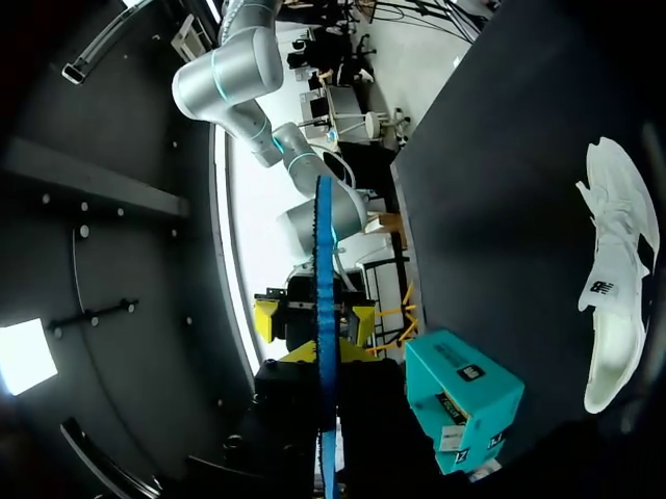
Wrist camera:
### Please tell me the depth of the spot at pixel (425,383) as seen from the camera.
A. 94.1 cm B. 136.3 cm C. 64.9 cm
C. 64.9 cm

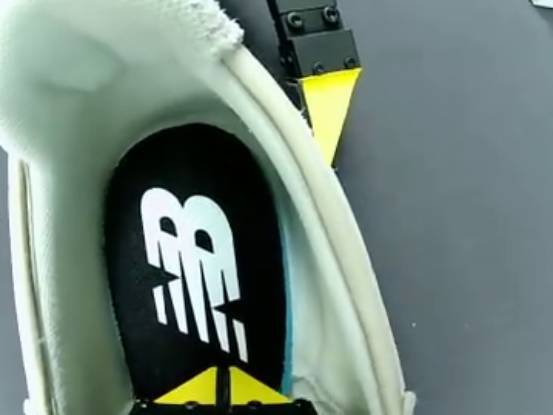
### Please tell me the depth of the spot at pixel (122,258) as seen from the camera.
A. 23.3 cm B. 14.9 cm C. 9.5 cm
C. 9.5 cm

